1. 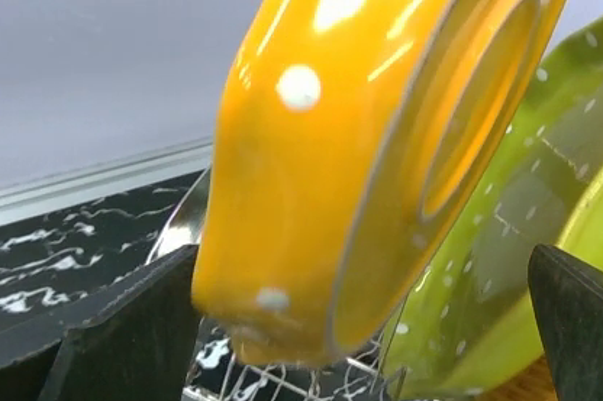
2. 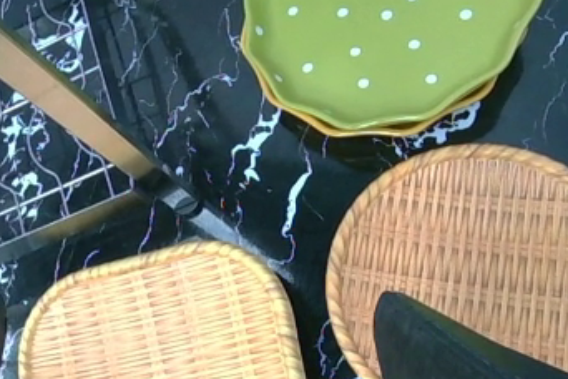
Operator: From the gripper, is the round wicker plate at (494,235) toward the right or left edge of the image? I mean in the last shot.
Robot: Right.
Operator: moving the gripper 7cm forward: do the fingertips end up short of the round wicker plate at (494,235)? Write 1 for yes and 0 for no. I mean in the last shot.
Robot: 1
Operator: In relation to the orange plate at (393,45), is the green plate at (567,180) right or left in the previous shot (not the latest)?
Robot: Right.
